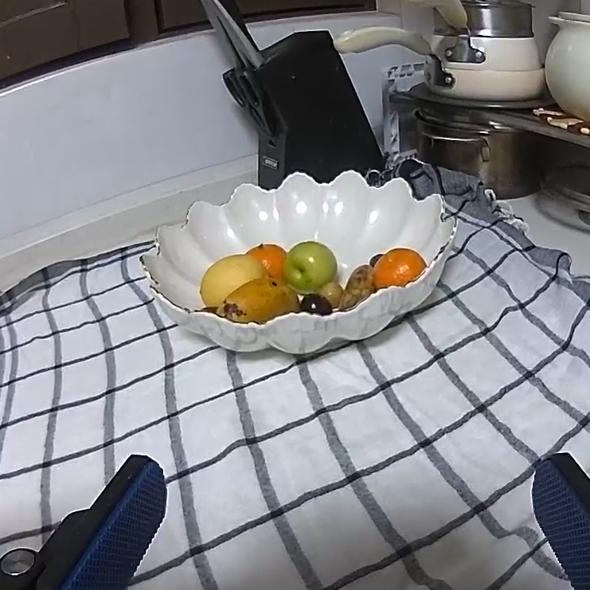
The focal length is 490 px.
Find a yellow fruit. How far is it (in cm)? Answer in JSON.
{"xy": [237, 270], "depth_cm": 40.6}
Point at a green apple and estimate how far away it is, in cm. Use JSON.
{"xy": [308, 266], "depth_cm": 43.3}
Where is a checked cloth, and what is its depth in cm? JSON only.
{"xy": [348, 589], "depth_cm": 23.4}
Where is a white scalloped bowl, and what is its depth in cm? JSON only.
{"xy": [357, 219], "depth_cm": 53.6}
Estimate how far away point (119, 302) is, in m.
0.493
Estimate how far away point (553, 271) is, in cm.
45.5
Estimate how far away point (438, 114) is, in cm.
62.2
